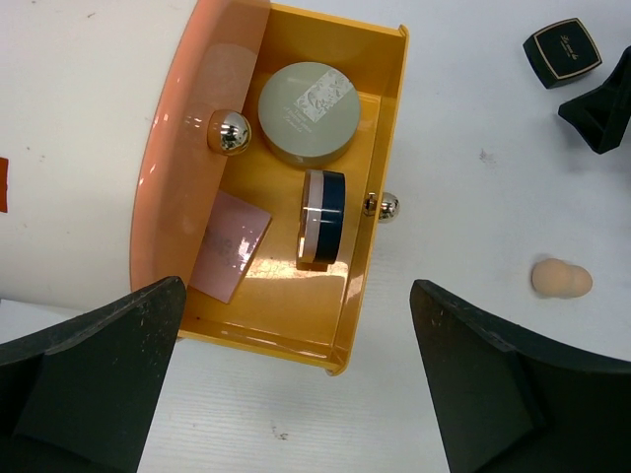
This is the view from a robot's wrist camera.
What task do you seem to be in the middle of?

Putting items in or taking them out of a drawer

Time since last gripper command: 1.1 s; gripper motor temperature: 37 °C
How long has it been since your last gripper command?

It has been 1.1 s since my last gripper command.

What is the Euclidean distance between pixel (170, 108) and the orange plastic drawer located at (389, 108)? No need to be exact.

16 cm

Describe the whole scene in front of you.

A glossy orange-yellow drawer with shiny metallic knobs is open above a pale surface, holding a round greyish-green container, a dark blue and silver round object and a flat pinkish item. A large white rounded body is on the left, and a small dark box and a tan rounded object lie on the right. Your black gripper fingers show at the bottom of the view.

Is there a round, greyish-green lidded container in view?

Yes, there is.

